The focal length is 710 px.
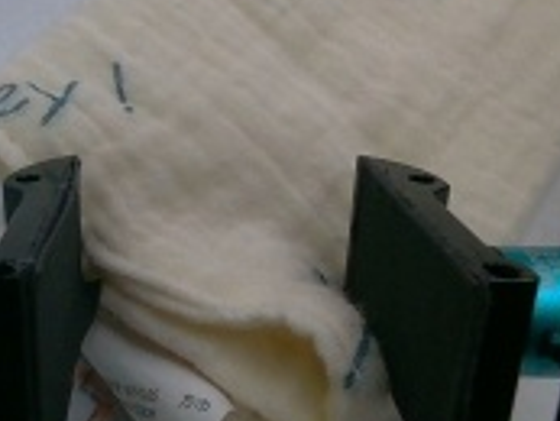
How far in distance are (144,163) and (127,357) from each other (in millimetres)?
27

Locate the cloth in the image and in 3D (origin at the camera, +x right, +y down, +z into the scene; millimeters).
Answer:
(338,37), at (9, -29, 120)

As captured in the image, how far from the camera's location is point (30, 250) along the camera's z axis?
0.226 feet

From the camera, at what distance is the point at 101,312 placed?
0.303 feet

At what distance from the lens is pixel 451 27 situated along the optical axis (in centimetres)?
12.7

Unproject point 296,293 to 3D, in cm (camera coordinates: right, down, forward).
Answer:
(0.2, 1.0, 9.2)

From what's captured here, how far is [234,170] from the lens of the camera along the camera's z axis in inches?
4.00

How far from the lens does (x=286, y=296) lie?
92 mm

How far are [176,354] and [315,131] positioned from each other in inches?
1.57

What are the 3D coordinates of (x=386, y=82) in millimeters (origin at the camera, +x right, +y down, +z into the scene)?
(17, -21, 118)

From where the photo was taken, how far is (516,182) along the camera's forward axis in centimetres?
11.5

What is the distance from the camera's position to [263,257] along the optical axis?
0.318 feet

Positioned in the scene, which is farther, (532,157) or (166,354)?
(532,157)

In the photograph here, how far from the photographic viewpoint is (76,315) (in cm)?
8.5

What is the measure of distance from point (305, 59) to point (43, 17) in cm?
5.8

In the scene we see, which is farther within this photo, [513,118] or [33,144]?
[513,118]

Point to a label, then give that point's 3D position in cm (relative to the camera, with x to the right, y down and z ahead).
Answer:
[160, 396], at (-1.5, 2.3, 8.6)

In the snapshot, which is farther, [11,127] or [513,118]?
[513,118]
